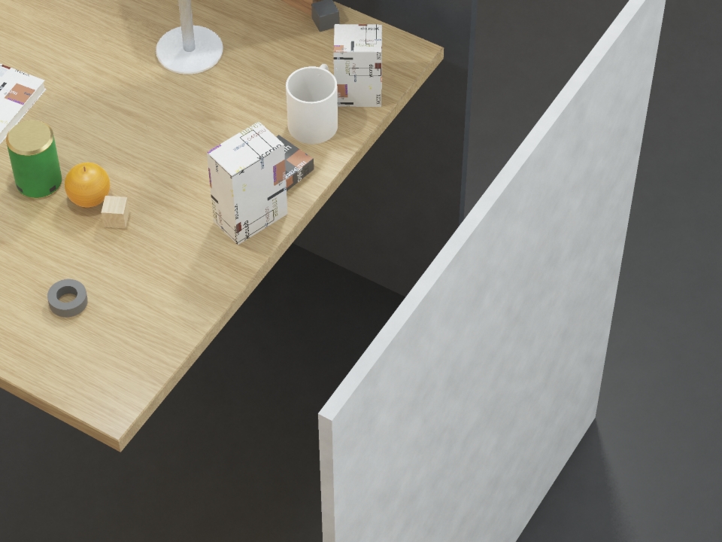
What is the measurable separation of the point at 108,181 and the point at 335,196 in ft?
3.055

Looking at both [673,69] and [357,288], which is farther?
[673,69]

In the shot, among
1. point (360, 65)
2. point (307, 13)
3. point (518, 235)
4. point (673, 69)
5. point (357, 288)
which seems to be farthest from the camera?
point (673, 69)

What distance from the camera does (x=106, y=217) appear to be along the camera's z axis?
9.555 feet

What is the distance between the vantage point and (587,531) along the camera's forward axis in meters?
3.560

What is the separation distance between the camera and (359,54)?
117.98 inches

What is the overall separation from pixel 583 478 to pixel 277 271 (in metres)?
0.802

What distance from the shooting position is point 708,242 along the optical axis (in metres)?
4.006

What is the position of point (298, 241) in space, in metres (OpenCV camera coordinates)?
(-0.135, -0.064, 3.991)

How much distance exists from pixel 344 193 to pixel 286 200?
2.831 feet

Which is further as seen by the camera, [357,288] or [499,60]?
[499,60]

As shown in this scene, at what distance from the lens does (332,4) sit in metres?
3.192

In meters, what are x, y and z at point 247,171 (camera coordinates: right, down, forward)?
(-0.171, -0.150, 2.798)

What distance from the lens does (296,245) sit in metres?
4.005

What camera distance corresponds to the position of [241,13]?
3232mm

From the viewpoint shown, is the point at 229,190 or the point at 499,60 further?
the point at 499,60

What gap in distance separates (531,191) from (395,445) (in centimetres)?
40.6

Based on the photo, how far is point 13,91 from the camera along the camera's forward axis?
3.087 metres

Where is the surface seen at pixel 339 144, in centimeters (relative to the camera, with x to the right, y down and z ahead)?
(-3.5, -20.6, 303.9)

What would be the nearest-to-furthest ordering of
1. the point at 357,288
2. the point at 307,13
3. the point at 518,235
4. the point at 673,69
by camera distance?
the point at 518,235 → the point at 307,13 → the point at 357,288 → the point at 673,69

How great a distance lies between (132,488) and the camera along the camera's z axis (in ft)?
11.883

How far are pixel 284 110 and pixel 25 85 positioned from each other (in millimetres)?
434

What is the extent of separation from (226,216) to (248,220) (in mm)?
34
